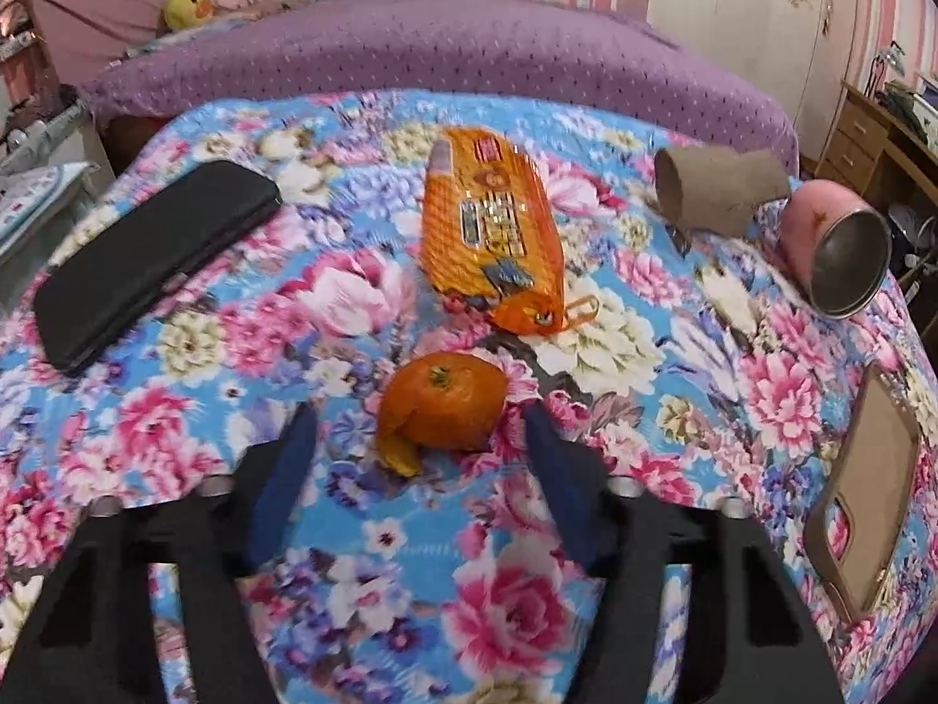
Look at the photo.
**Question:** With a horizontal ruler's zero at the left edge of the photo, which has the larger reading, the black phone at (154, 258) or the orange snack wrapper at (490, 230)?
**Answer:** the orange snack wrapper

**Question:** After swapping the positions of the cardboard tube at (718, 188) and the orange snack wrapper at (490, 230) in an editor, which side of the orange snack wrapper at (490, 230) is the cardboard tube at (718, 188) on, right or left?
**Answer:** left

**Question:** If this photo were turned upside down, which would then appear lower in it: the orange peel at (442, 408) or the black phone at (154, 258)?
**Answer:** the black phone

**Question:** Which side edge, right or left, could the black phone at (154, 258) reach with the shorter sideways trip?
**Answer:** left

**Question:** Using a heat-style depth colormap where near is light and far is dark, would the orange peel at (442, 408) or the black phone at (154, 258) be the darker patch? Answer the black phone at (154, 258) or the orange peel at (442, 408).
**Answer:** the black phone

**Question:** To drag a cursor across this photo from the cardboard tube at (718, 188) to the orange peel at (442, 408), which way would you move the mouse, right or left?
**Answer:** left

